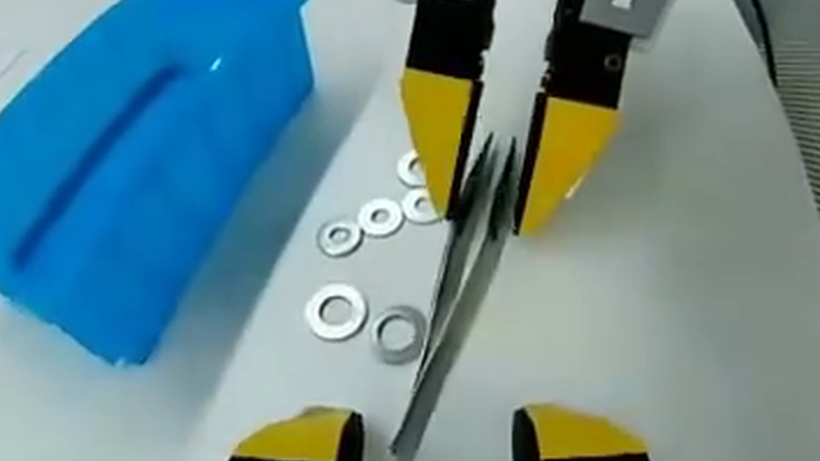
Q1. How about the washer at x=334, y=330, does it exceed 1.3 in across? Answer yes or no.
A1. No

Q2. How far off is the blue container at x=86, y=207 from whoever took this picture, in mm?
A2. 179 mm

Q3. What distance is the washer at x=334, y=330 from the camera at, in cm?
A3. 14.1 cm

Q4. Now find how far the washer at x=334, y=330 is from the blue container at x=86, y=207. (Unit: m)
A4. 0.135 m

